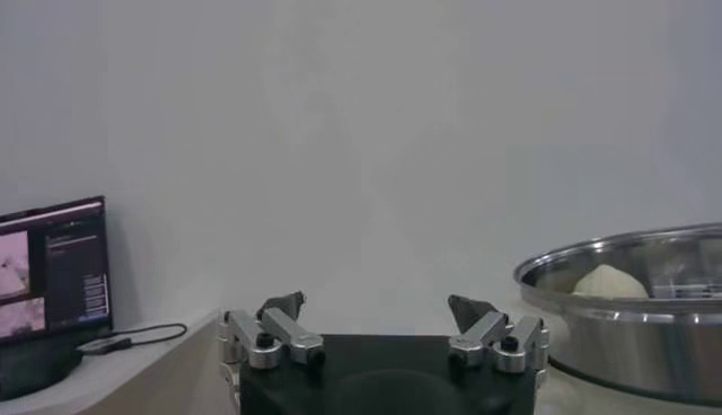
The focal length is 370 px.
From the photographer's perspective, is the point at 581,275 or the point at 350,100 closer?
the point at 581,275

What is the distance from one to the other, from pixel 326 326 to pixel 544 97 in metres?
0.581

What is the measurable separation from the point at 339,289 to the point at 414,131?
325 millimetres

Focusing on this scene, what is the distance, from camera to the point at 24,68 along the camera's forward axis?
72.9cm

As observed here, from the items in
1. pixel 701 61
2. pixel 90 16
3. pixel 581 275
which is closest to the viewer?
pixel 581 275

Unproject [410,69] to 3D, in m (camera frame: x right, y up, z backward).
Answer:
(0.087, 0.257, -0.683)

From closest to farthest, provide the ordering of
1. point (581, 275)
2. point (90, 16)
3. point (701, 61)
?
1. point (581, 275)
2. point (701, 61)
3. point (90, 16)

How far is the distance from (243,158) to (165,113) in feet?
0.586

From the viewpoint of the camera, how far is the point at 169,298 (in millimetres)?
713

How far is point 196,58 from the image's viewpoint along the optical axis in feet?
2.327

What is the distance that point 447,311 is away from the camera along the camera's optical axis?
0.688 meters

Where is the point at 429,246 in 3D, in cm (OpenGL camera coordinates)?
(12.3, -6.9, -68.6)

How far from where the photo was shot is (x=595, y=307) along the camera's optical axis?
0.946 ft

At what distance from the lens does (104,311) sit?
2.200 feet

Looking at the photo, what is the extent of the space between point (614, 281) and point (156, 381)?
0.788 m

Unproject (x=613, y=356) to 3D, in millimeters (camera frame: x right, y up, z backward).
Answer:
(193, -114, -282)

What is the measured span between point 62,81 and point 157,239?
36.7 centimetres

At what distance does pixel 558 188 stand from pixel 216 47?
0.694 metres

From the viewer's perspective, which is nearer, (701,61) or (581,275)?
(581,275)

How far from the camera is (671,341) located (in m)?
0.255

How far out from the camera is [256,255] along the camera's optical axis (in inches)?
27.71

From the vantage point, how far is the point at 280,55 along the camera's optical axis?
0.699 meters

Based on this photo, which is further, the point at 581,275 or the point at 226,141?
the point at 226,141
